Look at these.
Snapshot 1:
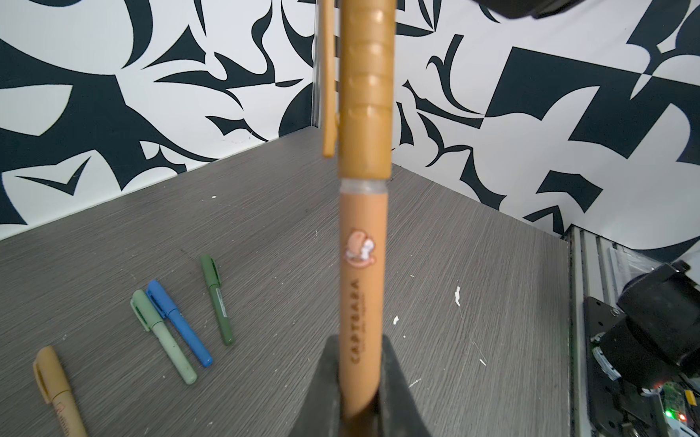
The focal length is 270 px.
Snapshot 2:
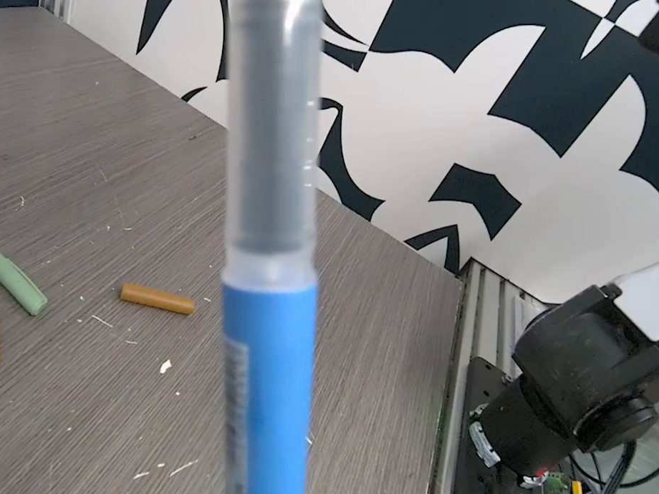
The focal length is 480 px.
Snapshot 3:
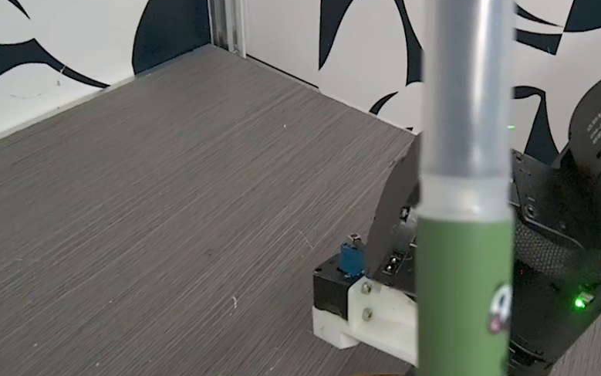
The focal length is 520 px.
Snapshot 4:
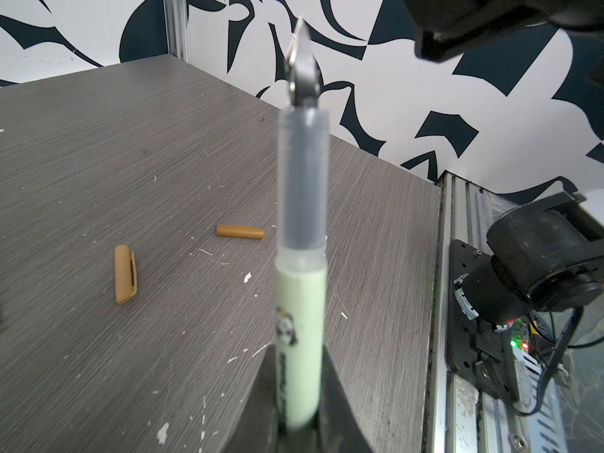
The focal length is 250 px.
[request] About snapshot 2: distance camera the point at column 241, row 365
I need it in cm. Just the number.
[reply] 5.9
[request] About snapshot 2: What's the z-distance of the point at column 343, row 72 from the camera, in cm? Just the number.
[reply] 66.4
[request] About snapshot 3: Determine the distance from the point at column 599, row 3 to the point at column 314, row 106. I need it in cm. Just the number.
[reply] 36.3
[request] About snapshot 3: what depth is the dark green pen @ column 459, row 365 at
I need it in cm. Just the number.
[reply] 5.6
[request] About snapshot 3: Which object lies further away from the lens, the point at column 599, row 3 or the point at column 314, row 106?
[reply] point at column 314, row 106
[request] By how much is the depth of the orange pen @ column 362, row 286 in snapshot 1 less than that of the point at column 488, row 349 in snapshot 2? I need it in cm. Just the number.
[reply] 49.0
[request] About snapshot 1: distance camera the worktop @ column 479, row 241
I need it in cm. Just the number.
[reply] 50.8
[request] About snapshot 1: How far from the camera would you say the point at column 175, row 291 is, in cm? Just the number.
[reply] 36.0
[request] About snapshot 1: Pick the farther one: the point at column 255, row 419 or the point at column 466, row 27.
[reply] point at column 466, row 27
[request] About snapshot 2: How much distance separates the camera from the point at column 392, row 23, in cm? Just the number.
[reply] 62.8
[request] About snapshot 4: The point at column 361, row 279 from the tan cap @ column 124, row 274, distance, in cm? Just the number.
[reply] 26.1
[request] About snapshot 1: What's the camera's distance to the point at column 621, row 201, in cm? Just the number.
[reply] 51.4
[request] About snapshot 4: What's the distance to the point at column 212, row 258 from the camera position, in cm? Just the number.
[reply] 28.8
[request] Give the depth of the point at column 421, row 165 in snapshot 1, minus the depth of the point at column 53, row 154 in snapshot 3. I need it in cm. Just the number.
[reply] 11.9
